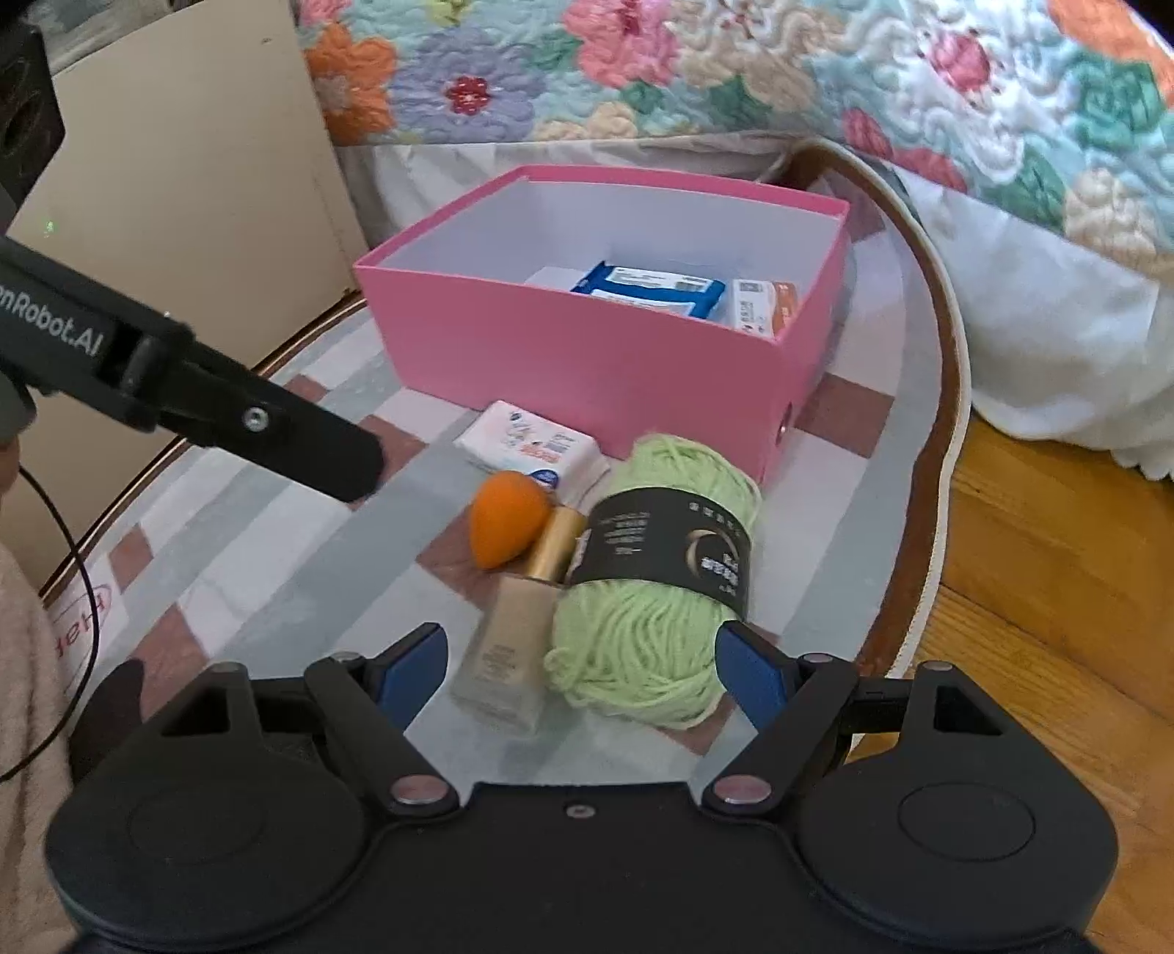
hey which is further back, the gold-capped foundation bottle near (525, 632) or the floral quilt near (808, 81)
The floral quilt is further.
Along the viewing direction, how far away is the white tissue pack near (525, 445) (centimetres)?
Its depth is about 31.4 centimetres.
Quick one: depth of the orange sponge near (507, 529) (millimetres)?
Looks like 272 millimetres.
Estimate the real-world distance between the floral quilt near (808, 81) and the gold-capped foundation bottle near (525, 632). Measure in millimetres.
roughly 393 millimetres
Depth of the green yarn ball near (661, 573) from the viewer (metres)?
0.190 metres from the camera.
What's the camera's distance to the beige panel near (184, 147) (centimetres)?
Maybe 30.0 centimetres.
